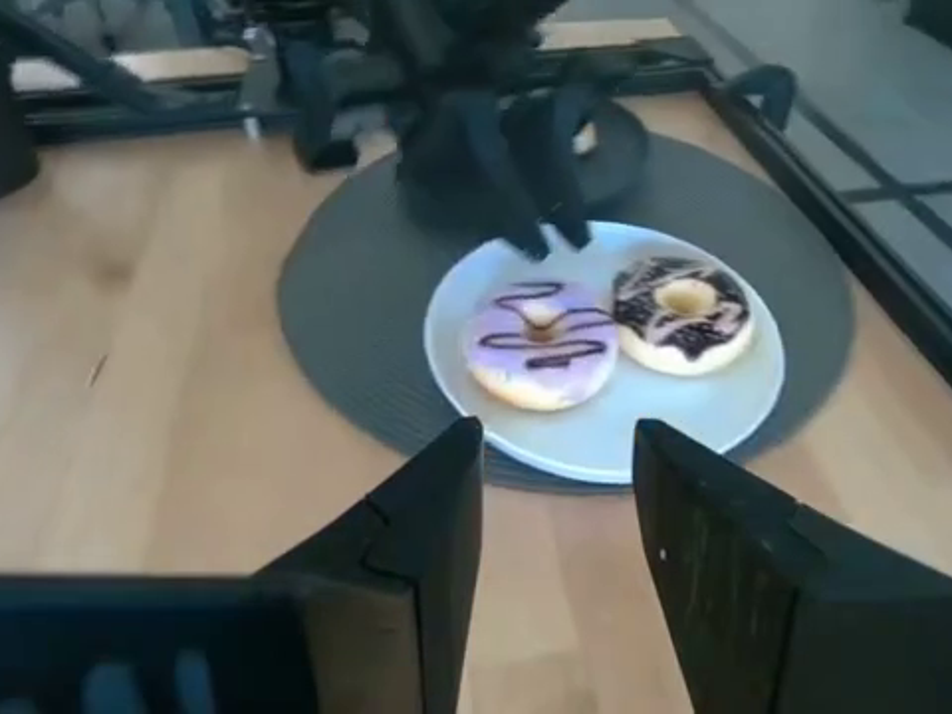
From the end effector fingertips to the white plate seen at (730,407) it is 9.6 inches.
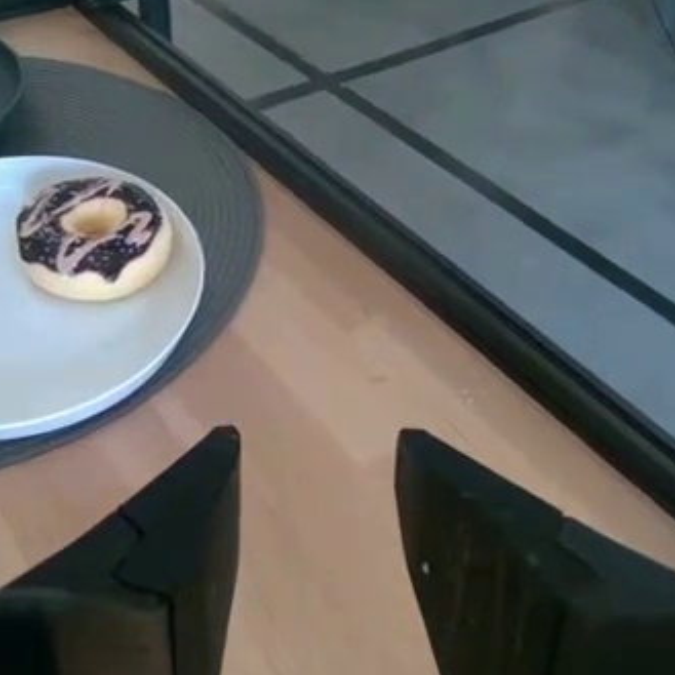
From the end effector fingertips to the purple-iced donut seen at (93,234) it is 10.6 inches.
